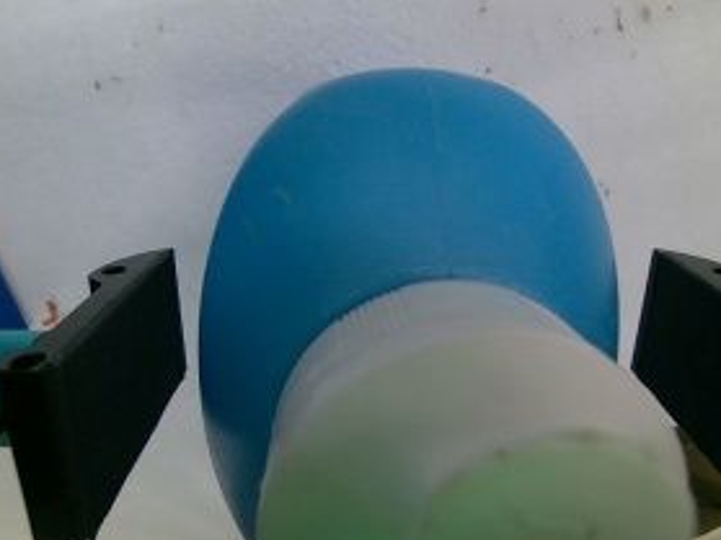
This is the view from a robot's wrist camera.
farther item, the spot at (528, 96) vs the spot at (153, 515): The spot at (153, 515).
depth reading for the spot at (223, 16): 20.2 cm.
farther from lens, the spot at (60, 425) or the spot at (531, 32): The spot at (531, 32).
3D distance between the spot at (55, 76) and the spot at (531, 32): 17.7 cm.
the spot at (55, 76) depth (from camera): 20.2 cm.
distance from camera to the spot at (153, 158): 21.3 cm.
